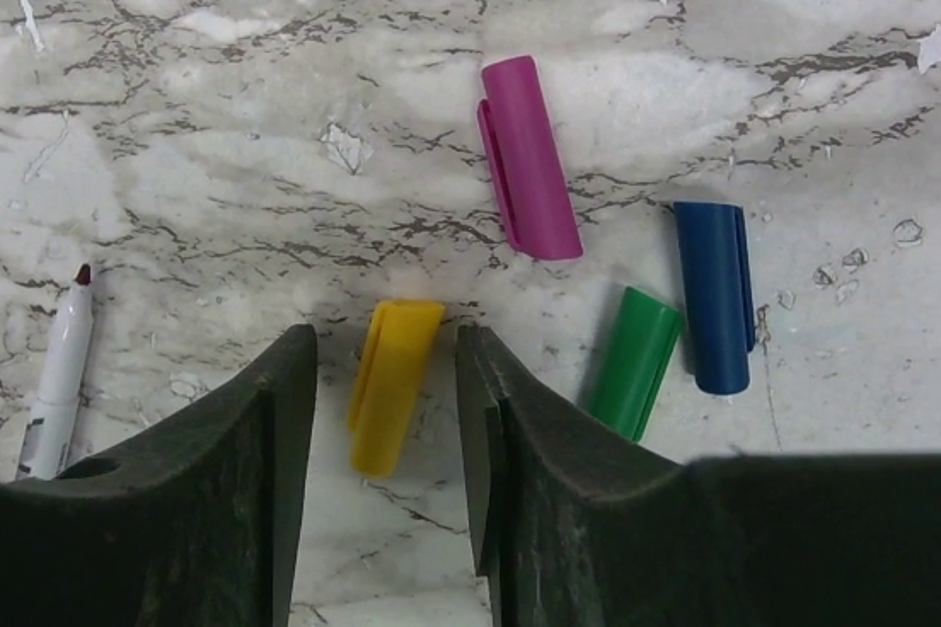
If the hand sits mid-frame, which side of it, left or right, has less room to spare because of the blue cap @ x=711, y=229?
=> right
Counting sideways only, which of the blue cap @ x=711, y=229 or the magenta cap @ x=525, y=169 sits farther from the right side of the frame?
=> the magenta cap
Measuring in pixels up from the bottom edge of the photo, is the yellow cap @ x=404, y=326 at a lesser height than the magenta cap @ x=525, y=169?
=> yes
Where should a text box go to avoid covering the green cap @ x=646, y=326, right or left?
=> left
